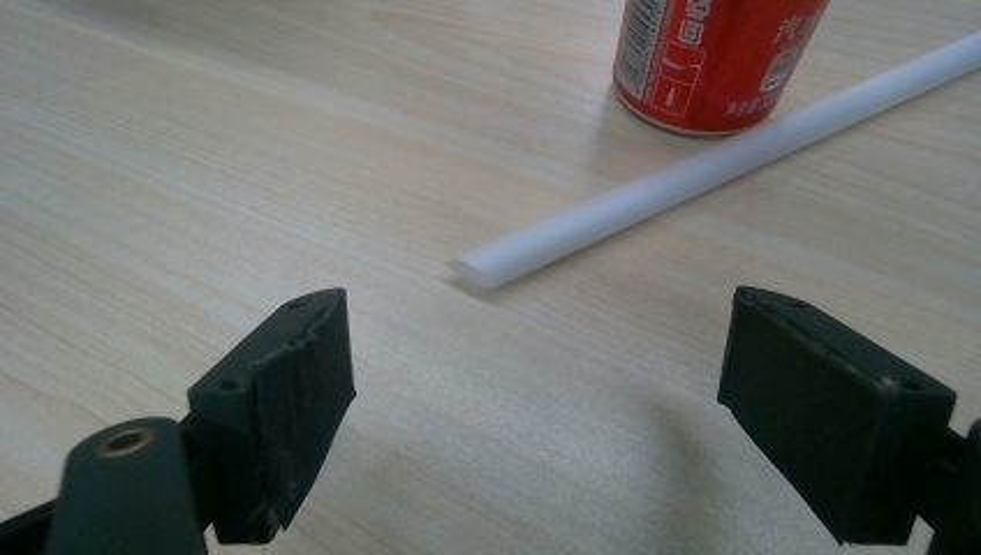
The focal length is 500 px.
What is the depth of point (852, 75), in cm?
18.8
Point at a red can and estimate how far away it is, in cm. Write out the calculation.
Location: (709, 52)
Edges: (616, 67), (794, 67)
Size in pixels = 794 − 616 = 178 px
True size ≈ 5.3 cm
Distance from the camera = focal length × true size / size in pixels = 500 × 5.3 / 178 = 14.9 cm
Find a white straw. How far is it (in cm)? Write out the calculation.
Location: (554, 237)
Edges: (713, 145), (728, 179)
Size in pixels = √((728 − 713)² + (179 − 145)²) = 37 px
True size ≈ 1.1 cm
Distance from the camera = focal length × true size / size in pixels = 500 × 1.1 / 37 = 14.9 cm
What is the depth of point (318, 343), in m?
0.078
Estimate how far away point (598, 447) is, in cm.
11.3
